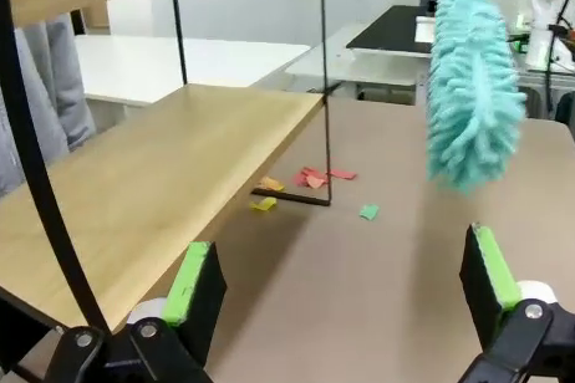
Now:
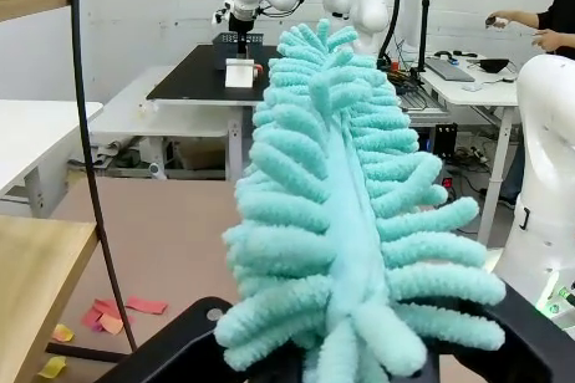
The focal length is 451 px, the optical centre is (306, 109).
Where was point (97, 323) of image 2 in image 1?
[304, 181]
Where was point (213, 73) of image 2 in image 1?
[405, 30]
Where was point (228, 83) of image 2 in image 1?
[417, 39]
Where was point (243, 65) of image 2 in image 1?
[431, 23]
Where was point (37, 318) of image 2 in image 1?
[286, 130]
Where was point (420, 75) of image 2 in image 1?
out of view
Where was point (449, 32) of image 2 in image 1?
out of view
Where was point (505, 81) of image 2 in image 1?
out of view
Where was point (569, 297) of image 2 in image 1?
out of view
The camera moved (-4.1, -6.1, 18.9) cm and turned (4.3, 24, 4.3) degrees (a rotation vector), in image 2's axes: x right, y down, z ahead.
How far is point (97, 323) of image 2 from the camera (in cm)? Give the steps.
In image 1: (304, 181)
Lens distortion: too large to triangulate
Depth ≈ 40.2 cm
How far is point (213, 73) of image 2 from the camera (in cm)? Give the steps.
In image 1: (405, 30)
Lens distortion: small
Corrected for the turn = (405, 30) rotated by (-4.3, -24, -4.3) degrees = (208, 65)
Parallax in y = 65 − 73 = -8 px, too small to triangulate
Depth ≈ 184.2 cm
